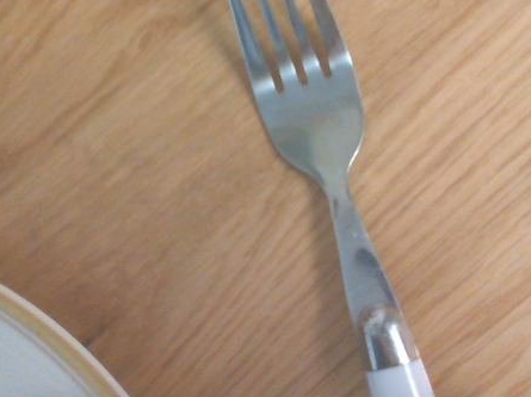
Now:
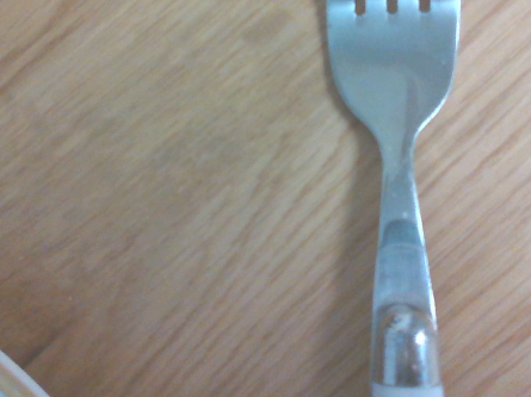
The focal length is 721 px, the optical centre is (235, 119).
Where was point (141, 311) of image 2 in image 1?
[172, 311]
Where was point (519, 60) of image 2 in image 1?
[474, 107]
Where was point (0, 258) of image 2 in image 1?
[61, 268]
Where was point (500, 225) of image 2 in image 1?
[461, 240]
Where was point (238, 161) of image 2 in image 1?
[249, 189]
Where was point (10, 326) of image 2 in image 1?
[68, 323]
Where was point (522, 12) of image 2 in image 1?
[475, 69]
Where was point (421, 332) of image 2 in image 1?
[395, 323]
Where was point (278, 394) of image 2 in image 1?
[282, 379]
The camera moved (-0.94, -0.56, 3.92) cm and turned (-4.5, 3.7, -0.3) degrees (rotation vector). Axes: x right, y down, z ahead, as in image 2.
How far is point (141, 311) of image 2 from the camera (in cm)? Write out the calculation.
Same point in image 1: (172, 311)
Lens distortion: small
Corrected for the turn = (172, 311) rotated by (4.5, -3.7, 0.3) degrees = (125, 252)
Shift in y = 252 - 311 = -59 px
Pixels from centre = 252 - 119 = 133 px
Depth = (focal length * move down - pixels from centre * move ahead) / shift = (721 * (-0.56) - 133 * 3.92) / (-59) = (-403.76 - 521.36) / (-59) = -925.12 / (-59) = 15.7 cm
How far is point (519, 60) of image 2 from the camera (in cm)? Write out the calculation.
Same point in image 1: (474, 107)
Lens distortion: small
Corrected for the turn = (474, 107) rotated by (4.5, -3.7, 0.3) degrees = (424, 52)
Shift in x = 424 - 519 = -95 px
Pixels from centre = 424 - 235 = 189 px
Depth = (focal length * move right - pixels from centre * move ahead) / shift = (721 * (-0.94) - 189 * 3.92) / (-95) = (-677.74 - 740.88) / (-95) = -1418.62 / (-95) = 14.9 cm
